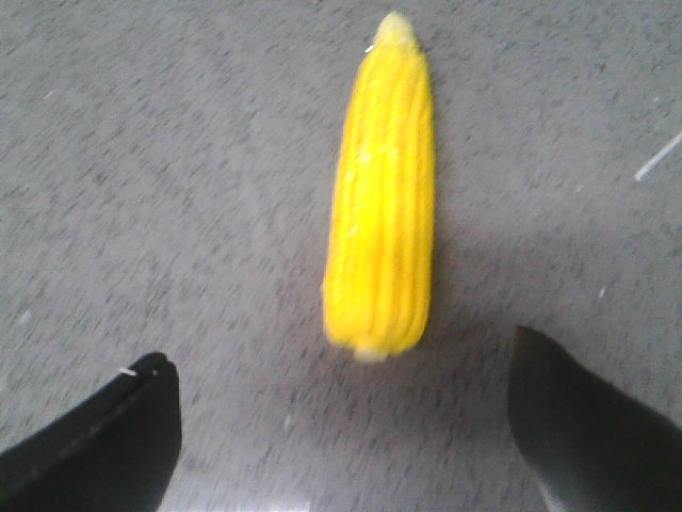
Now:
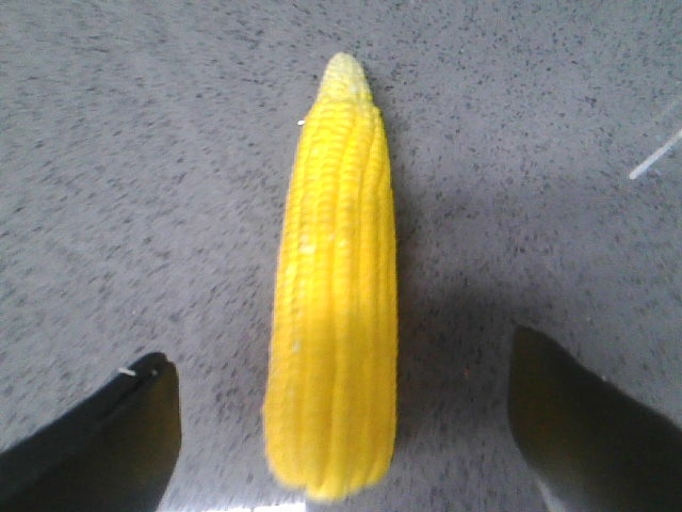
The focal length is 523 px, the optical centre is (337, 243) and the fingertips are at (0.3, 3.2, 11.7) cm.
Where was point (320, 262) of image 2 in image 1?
[373, 169]
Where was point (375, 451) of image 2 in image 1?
[413, 312]
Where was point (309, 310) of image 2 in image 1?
[364, 205]
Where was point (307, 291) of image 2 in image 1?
[362, 191]
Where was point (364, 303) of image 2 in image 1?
[408, 203]
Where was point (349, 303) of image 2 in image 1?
[395, 201]
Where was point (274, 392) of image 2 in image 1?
[334, 267]
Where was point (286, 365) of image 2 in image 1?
[345, 244]
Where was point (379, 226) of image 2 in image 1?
[422, 147]
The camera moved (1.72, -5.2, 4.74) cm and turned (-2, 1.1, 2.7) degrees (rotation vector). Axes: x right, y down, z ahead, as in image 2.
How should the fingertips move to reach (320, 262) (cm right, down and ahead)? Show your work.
In image 1: (373, 169)
Lens distortion: small
Corrected for the turn = (373, 169) rotated by (2, -1.1, -2.7) degrees = (359, 149)
Shift in y = 149 - 262 = -113 px
Pixels from centre = 149 - 243 = -94 px
Depth = (focal length × move down - pixels from centre × move ahead) / shift = (523 × (-5.2) - (-94) × 4.74) / (-113) = (-2719.6 - (-445.56)) / (-113) = -2274.04 / (-113) = 20.1 cm
Right of the camera = (x - centre x) × depth / focal length = (320 - 337) × 20.1 / 523 = -0.7 cm
Down from the camera = (y - centre y) × depth / focal length = (262 - 243) × 20.1 / 523 = 0.7 cm
From the fingertips = (right, down, depth) - fingertips = (-0.7, 0.7, 20.1) - (0.3, 3.2, 11.7) = (-1.0, -2.5, 8.4) cm
Would closing now pinch that exact spot? no
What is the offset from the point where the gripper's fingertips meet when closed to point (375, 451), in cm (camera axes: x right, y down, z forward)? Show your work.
In image 1: (413, 312)
Lens distortion: small
Corrected for the turn = (413, 312) rotated by (2, -1.1, -2.7) degrees = (405, 290)
Shift in y = 290 - 451 = -161 px
Pixels from centre = 290 - 243 = 47 px
Depth = (focal length × move down - pixels from centre × move ahead) / shift = (523 × (-5.2) - 47 × 4.74) / (-161) = (-2719.6 - 222.78) / (-161) = -2942.38 / (-161) = 18.3 cm
Right of the camera = (x - centre x) × depth / focal length = (375 - 337) × 18.3 / 523 = 1.3 cm
Down from the camera = (y - centre y) × depth / focal length = (451 - 243) × 18.3 / 523 = 7.3 cm
From the fingertips = (right, down, depth) - fingertips = (1.3, 7.3, 18.3) - (0.3, 3.2, 11.7) = (1.0, 4.1, 6.6) cm
Would closing now pinch that exact spot? no
